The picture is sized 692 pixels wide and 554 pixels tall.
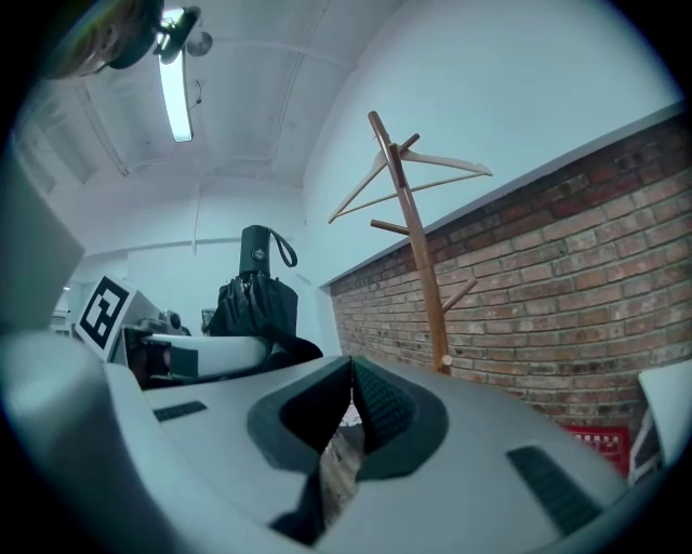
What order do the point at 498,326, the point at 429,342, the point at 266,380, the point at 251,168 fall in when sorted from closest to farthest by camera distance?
1. the point at 266,380
2. the point at 498,326
3. the point at 429,342
4. the point at 251,168

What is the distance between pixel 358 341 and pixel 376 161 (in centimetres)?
142.6

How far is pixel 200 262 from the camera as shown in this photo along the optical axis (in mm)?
1510

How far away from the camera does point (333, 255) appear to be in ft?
4.789

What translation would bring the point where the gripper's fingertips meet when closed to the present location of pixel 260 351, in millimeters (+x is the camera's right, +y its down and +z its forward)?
(-61, 4, 1)

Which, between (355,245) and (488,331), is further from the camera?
(355,245)

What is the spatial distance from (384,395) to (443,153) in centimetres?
76.0

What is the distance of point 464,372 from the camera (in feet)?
2.010

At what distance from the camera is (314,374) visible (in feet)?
0.243

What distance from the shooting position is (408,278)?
2.987ft

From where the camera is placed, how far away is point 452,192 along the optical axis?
49.9cm

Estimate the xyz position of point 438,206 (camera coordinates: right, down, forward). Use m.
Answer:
(0.338, -0.269, 0.561)

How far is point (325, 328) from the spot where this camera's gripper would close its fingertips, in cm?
189.8

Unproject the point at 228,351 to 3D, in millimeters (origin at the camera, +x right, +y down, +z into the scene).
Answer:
(-86, 53, 93)

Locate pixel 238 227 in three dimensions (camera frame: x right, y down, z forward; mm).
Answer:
(-1410, -600, 1773)

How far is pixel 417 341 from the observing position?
0.870 meters

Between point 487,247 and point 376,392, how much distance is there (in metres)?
0.709

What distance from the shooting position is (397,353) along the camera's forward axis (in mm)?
1022

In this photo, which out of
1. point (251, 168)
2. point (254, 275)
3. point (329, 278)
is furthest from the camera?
point (251, 168)

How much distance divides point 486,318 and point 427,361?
16.71 inches

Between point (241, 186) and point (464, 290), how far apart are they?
2711 millimetres

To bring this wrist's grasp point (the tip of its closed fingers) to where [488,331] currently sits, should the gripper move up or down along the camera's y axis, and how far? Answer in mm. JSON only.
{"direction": "down", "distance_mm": 175}

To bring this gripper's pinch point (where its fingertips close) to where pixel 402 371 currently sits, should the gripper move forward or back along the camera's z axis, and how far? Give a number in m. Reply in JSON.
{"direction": "back", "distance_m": 0.029}

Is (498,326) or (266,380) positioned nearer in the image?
(266,380)

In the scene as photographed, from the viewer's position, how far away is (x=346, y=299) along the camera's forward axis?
1.620 meters

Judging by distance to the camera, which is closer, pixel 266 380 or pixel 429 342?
pixel 266 380
